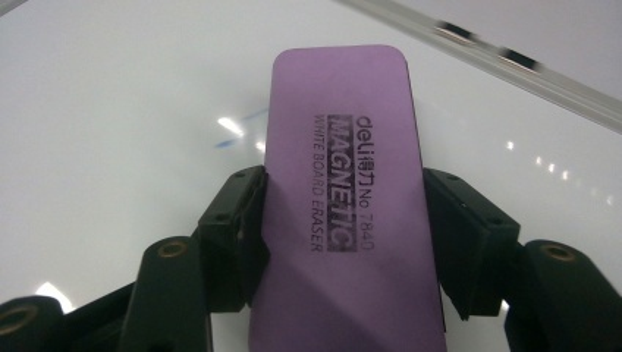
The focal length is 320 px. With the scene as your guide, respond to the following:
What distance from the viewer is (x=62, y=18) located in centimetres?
16.7

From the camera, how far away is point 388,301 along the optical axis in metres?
0.076

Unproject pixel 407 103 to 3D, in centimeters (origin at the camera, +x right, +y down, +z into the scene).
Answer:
(2.9, -2.2, 9.5)

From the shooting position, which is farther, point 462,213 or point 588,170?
point 588,170

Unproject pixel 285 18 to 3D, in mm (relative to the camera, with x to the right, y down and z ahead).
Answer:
(-13, -84, 169)

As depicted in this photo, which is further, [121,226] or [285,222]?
[121,226]

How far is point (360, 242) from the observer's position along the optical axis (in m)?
0.080

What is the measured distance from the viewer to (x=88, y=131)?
139 mm

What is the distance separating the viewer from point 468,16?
18.5 centimetres

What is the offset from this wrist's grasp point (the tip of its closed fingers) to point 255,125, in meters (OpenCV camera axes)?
(-0.033, -0.029, 0.029)

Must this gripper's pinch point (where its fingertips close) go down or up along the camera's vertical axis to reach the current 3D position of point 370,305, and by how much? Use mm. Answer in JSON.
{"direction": "down", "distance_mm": 25}

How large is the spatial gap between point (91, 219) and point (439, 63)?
170mm

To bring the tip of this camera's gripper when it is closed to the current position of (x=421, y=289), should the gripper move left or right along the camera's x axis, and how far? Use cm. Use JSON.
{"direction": "right", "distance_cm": 1.8}

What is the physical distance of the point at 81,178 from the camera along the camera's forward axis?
0.425 feet

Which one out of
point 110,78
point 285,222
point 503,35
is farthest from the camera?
point 503,35

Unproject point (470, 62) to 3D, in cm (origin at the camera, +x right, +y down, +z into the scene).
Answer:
(8.0, -5.7, 15.9)

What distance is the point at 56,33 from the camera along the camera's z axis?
6.39 inches

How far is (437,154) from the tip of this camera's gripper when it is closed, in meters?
0.055

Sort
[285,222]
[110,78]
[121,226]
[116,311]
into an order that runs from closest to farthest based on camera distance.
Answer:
[116,311] → [285,222] → [121,226] → [110,78]

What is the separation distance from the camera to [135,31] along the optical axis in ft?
0.538

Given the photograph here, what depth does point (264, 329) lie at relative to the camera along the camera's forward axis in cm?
7.6

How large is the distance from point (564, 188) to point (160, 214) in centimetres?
16.6

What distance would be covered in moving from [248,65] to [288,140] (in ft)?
0.266

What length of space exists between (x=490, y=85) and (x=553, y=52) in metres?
0.055

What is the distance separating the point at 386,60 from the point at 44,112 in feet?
0.492

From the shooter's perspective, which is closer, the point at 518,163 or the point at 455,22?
the point at 518,163

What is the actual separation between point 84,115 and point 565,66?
24.1 cm
